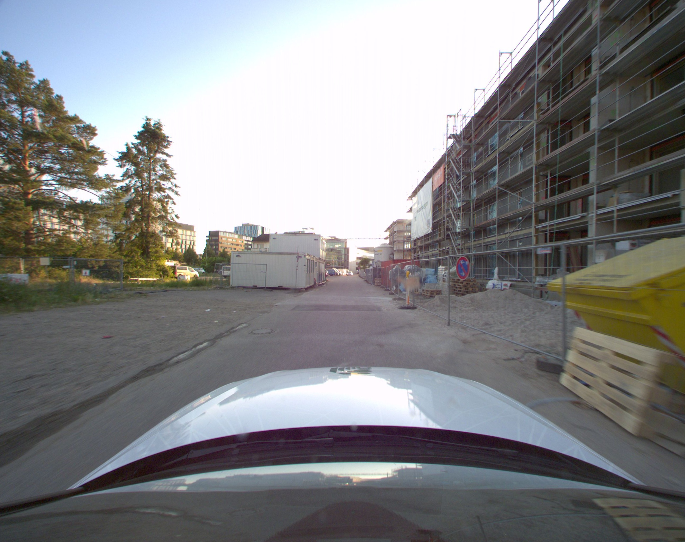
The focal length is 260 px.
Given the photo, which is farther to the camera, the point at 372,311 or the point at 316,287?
the point at 316,287

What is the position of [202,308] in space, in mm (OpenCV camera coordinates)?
(-5648, 1483, 9980)

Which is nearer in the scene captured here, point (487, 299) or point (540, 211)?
point (487, 299)

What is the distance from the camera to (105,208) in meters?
21.2

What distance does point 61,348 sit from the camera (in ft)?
15.5

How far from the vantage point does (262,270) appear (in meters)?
20.5

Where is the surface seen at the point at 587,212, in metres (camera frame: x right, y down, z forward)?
(9.13, -2.11, 9.73)

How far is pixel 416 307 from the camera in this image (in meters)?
10.5

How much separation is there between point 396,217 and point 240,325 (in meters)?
51.2

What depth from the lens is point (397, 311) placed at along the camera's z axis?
9.88m

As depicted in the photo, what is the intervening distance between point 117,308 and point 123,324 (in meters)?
3.23

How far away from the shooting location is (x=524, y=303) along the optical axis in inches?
390

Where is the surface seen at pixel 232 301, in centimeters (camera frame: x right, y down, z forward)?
(-564, 152, 1261)

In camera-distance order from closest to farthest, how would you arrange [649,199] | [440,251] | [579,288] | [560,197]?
[579,288]
[649,199]
[560,197]
[440,251]

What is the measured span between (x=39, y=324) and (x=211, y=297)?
7.29 metres

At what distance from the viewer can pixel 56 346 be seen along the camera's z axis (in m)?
4.86

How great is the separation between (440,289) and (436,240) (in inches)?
484

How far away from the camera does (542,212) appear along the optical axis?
13.7 metres

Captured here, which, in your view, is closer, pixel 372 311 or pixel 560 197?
pixel 372 311

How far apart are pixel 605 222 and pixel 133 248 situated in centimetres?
4190

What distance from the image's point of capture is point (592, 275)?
3.76m

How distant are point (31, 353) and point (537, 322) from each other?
37.0ft

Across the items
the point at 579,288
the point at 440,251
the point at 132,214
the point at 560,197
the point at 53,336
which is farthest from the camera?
the point at 132,214
